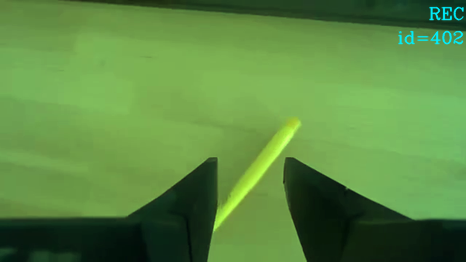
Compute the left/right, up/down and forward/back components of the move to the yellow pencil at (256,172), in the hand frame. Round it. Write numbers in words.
one centimetre to the right, four centimetres down and six centimetres forward

